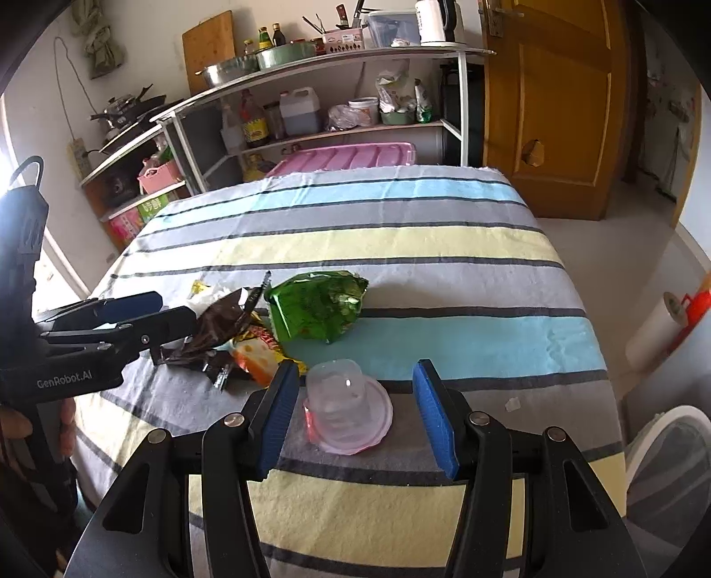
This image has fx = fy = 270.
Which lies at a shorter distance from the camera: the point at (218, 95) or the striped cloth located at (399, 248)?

The striped cloth located at (399, 248)

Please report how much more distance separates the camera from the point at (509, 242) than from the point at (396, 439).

0.082 metres

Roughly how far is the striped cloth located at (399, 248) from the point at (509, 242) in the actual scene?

0.098 metres

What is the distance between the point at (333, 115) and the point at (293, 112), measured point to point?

0.170 metres

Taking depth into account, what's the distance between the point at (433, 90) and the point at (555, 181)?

0.673 metres

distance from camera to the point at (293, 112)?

0.925 metres

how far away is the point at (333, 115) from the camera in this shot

0.948 metres

